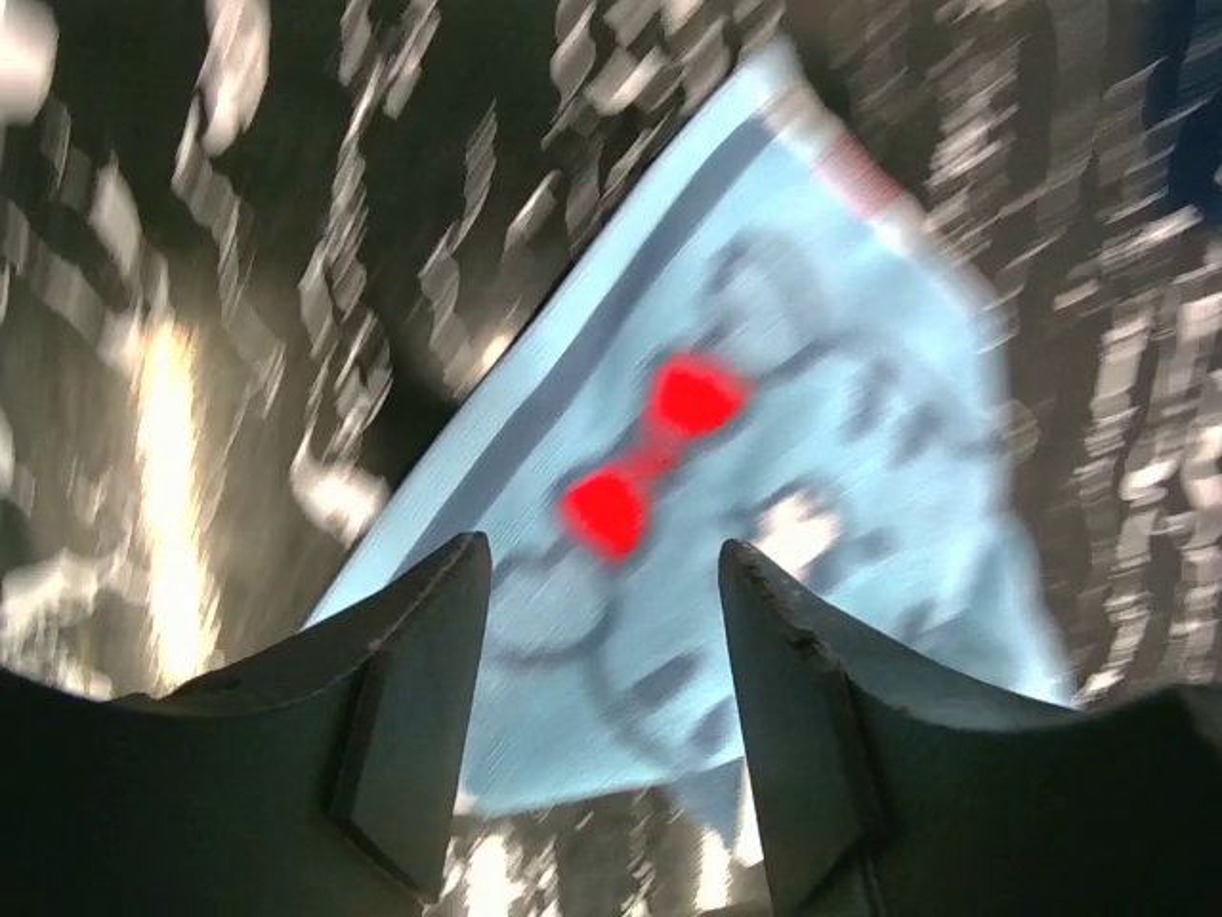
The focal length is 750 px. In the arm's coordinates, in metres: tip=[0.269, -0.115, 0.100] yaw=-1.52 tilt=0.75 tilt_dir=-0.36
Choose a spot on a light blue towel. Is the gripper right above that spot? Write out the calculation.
Light blue towel: at (764, 459)
Spot straight below the gripper: (509, 478)
Error right in the picture ≈ 0.074 m
Error up in the picture ≈ 0.006 m
Picture right, in the arm's axes = (cos(yaw), sin(yaw)) = (cos(-1.52), sin(-1.52)) = (0.051, -0.999)
Picture up, in the arm's axes = (-sin(yaw), cos(yaw)) = (0.999, 0.051)
Move = error right × picture right + error up × picture up = 0.074 × (0.051, -0.999) + 0.006 × (0.999, 0.051) = (0.010, -0.074) m
New position = tip + move = (0.269, -0.115) + (0.010, -0.074) = (0.279, -0.189) m
Length of the move = √(0.010² + (-0.074)²) = 0.075 m
Lined up (within 0.02 m)? 0.075 ≥ 0.02, so no
